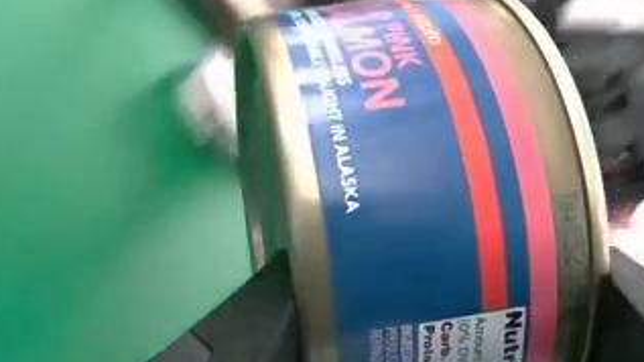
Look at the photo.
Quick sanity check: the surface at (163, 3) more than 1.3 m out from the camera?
No.
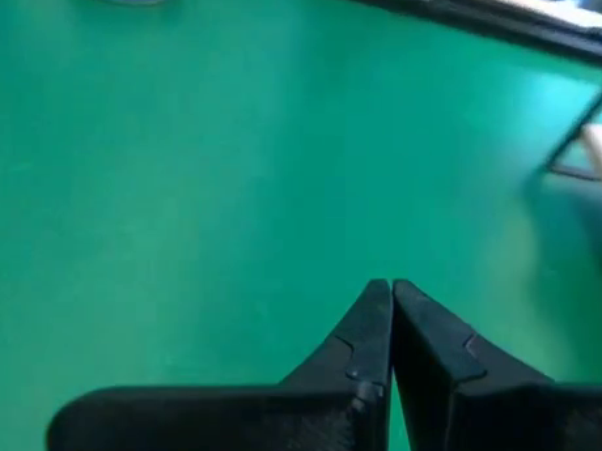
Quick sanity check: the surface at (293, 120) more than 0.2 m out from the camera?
Yes.
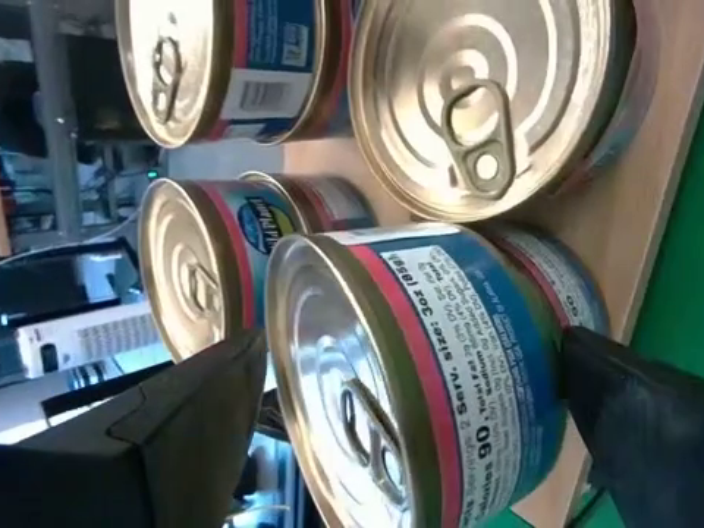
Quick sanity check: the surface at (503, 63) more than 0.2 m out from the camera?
No.
